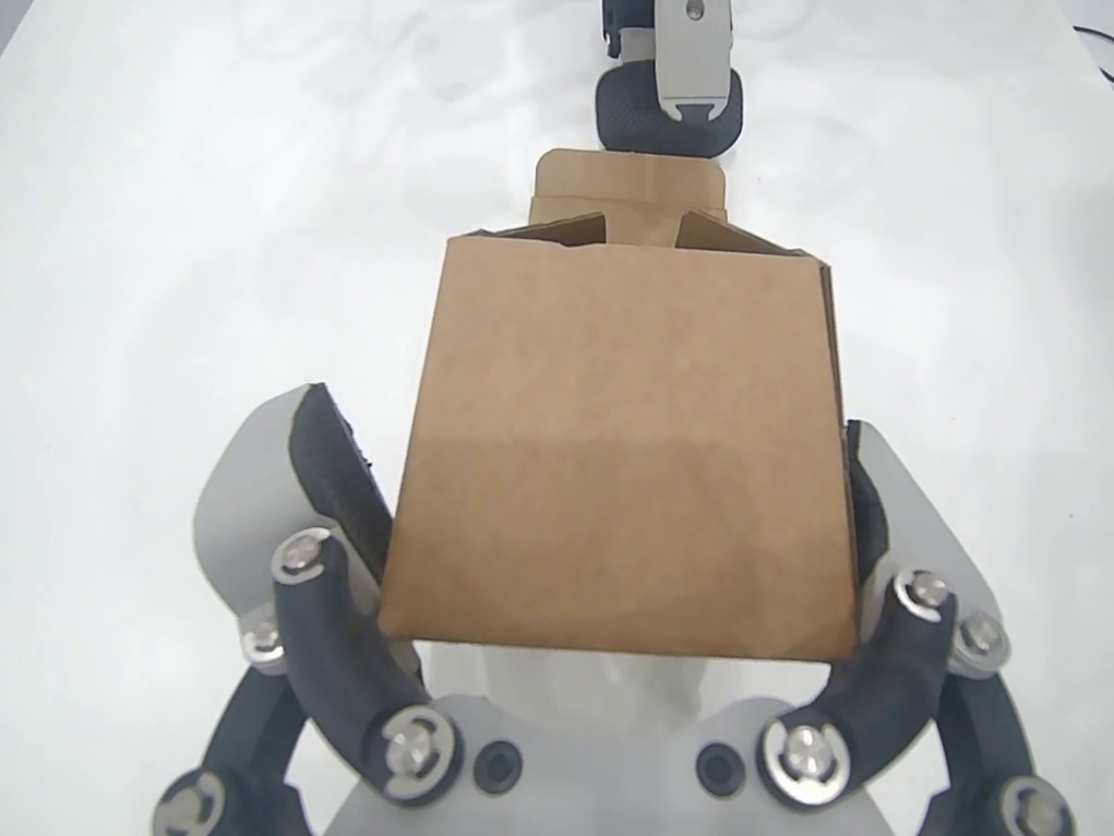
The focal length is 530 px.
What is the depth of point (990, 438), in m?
0.18
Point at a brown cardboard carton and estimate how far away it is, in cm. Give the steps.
Position in the image: (624, 469)
Edges: (413, 422), (842, 439)
Size in pixels = sqrt((842 - 413)^2 + (439 - 422)^2) = 429 px
Real size: about 8.0 cm
Depth = focal length * real size / size in pixels = 530 * 8.0 / 429 = 9.9 cm
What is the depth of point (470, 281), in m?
0.11
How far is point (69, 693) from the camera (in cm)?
14.6
